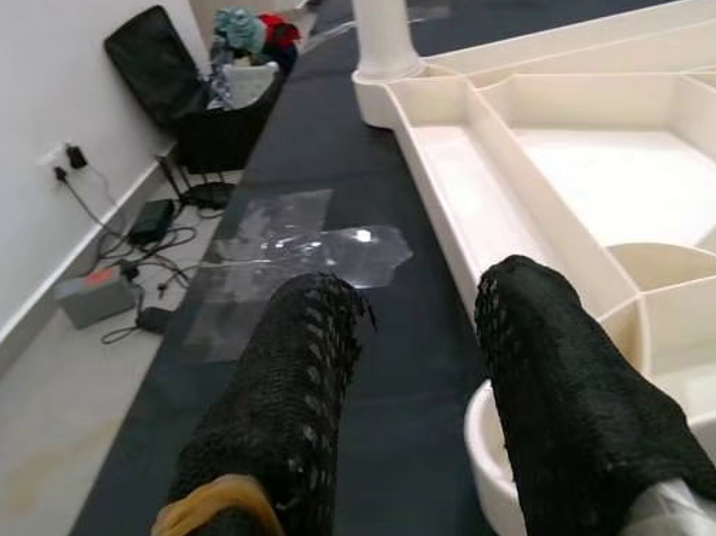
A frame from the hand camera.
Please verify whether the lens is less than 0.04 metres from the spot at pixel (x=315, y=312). no
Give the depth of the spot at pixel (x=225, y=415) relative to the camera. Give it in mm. 63 millimetres.
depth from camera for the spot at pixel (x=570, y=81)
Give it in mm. 351 millimetres.
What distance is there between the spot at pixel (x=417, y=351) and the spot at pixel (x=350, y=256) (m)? Roughly 0.082 metres.
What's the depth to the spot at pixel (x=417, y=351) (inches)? The spot at pixel (x=417, y=351) sits about 9.1 inches away.
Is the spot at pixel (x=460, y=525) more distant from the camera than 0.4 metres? no
